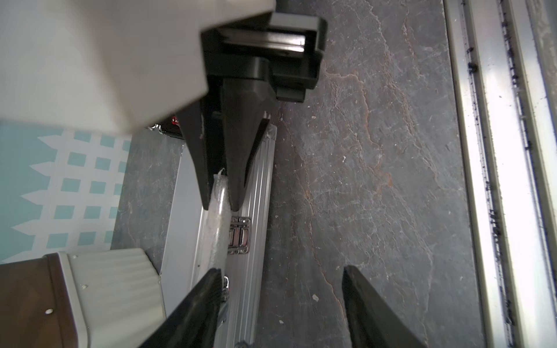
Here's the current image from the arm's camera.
Query: Determine if the end effector, advanced 0.09 meters along its pointing direction, would still be short of the metal latch at pixel (240,224). Reply YES or NO.
Result: NO
Query: left or right for the metal latch at pixel (240,224)
Result: Left
